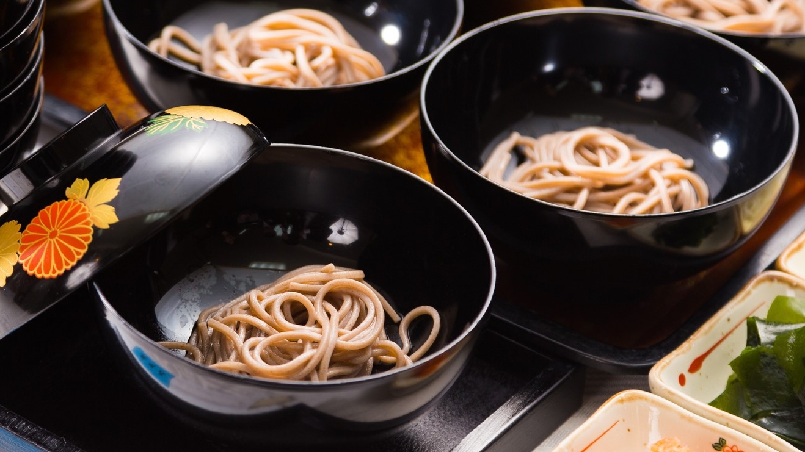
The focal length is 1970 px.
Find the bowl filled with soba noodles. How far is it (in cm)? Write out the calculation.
Pixel: (607, 147)
Opposite edges: (424, 122), (786, 169)
Apparent size = √((786 − 424)² + (169 − 122)²) = 365 px
True size ≈ 12.5 cm
Distance from the camera = focal length × true size ÷ apparent size = 1970 × 12.5 ÷ 365 = 67.5 cm
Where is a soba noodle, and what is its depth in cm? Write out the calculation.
Pixel: (305, 329)
Opposite edges: (161, 344), (440, 322)
Apparent size = √((440 − 161)² + (344 − 322)²) = 280 px
True size ≈ 8.1 cm
Distance from the camera = focal length × true size ÷ apparent size = 1970 × 8.1 ÷ 280 = 57.0 cm
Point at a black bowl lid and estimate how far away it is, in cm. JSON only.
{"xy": [93, 207], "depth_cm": 55.3}
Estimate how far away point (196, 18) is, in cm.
74.3
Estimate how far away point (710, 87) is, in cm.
68.9
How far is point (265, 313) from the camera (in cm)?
57.8
